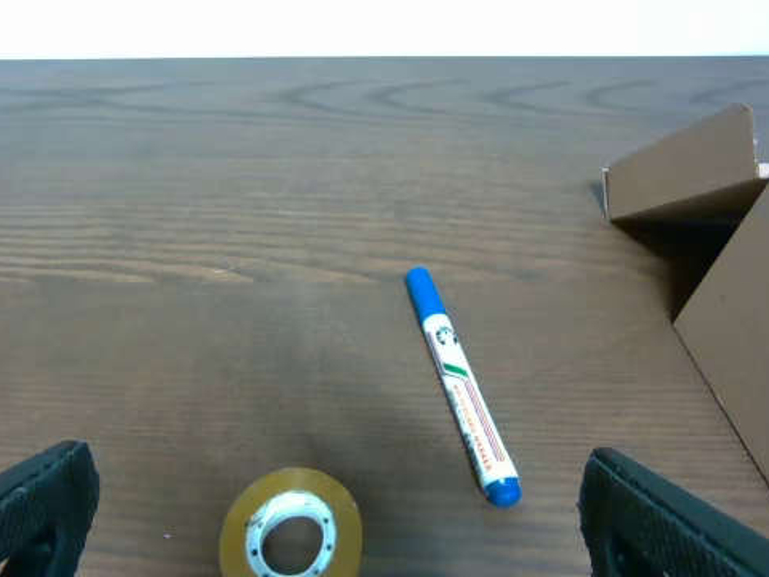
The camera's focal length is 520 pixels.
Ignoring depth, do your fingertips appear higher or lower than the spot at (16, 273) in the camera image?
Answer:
lower
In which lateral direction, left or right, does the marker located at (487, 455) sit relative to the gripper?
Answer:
right
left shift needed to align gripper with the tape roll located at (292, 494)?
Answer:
yes
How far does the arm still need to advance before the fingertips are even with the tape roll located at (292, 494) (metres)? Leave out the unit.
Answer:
0.085
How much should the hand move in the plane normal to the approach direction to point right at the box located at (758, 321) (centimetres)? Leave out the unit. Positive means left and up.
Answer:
(-19.5, -4.4)
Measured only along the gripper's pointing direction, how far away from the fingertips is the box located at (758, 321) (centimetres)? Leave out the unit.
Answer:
13.5
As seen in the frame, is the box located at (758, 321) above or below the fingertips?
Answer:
above
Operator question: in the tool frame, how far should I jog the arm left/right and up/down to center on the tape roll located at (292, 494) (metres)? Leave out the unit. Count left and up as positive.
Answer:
(0.017, -0.098)
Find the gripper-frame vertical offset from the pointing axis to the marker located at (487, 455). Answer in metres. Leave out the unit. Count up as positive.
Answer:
-0.095
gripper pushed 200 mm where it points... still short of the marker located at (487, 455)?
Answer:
no
